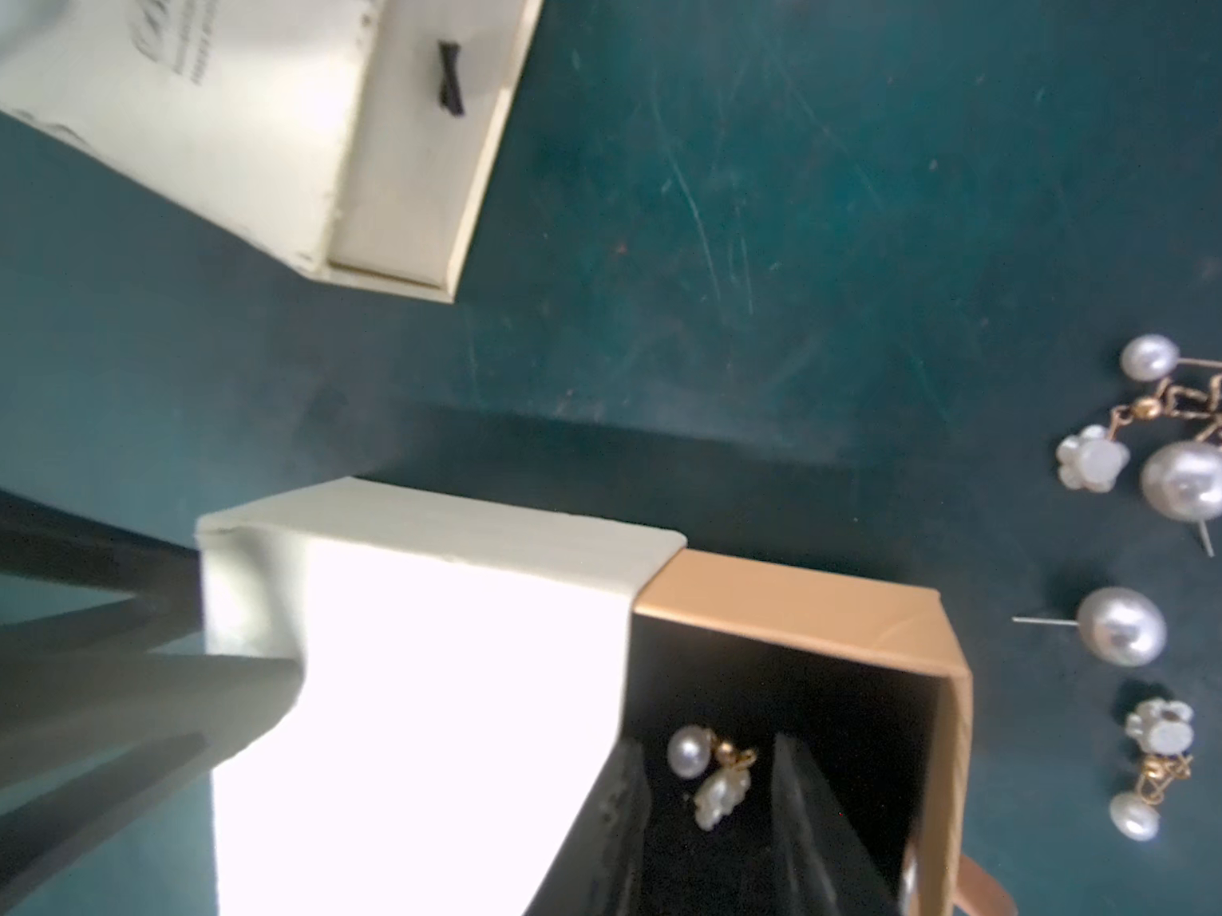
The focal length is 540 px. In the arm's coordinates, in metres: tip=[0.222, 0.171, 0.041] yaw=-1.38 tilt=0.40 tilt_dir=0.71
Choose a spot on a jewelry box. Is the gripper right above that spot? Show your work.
Jewelry box: at (428, 712)
Going straight down, the gripper lands at: (718, 683)
Gap right in the picture ≈ -0.051 m
Gap up in the picture ≈ 0.007 m, after correcting for the viewing angle (in raw pixels, the point is below the landing spot)
Picture right, in the arm's axes = (cos(yaw), sin(yaw)) = (cos(-1.38), sin(-1.38)) = (0.190, -0.982)
Picture up, in the arm's axes = (-sin(yaw), cos(yaw)) = (0.982, 0.190)
Move = gap right × picture right + gap up × picture up = -0.051 × (0.190, -0.982) + 0.007 × (0.982, 0.190) = (-0.003, 0.051) m
New position = tip + move = (0.222, 0.171) + (-0.003, 0.051) = (0.219, 0.222) m
Length of the move = √((-0.003)² + 0.051²) = 0.051 m
Lined up (within 0.02 m)? 0.051 ≥ 0.02, so no
